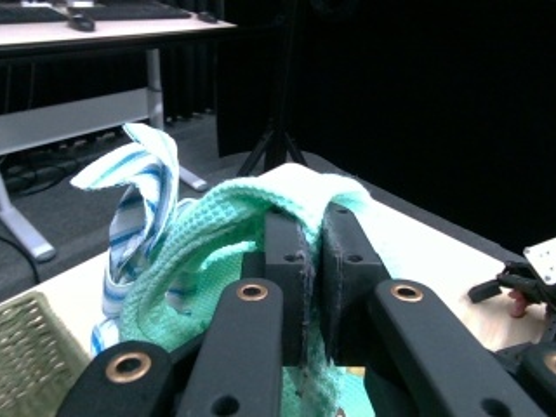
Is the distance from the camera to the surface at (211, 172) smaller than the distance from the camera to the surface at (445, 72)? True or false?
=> False.
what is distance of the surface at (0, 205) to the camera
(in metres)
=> About 1.50 meters.
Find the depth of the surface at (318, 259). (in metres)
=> About 0.09 meters.
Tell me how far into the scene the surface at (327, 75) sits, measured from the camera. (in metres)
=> About 1.51 meters.
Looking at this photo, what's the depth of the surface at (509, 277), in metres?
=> About 0.50 meters.
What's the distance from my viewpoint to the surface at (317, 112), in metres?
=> About 1.62 meters.
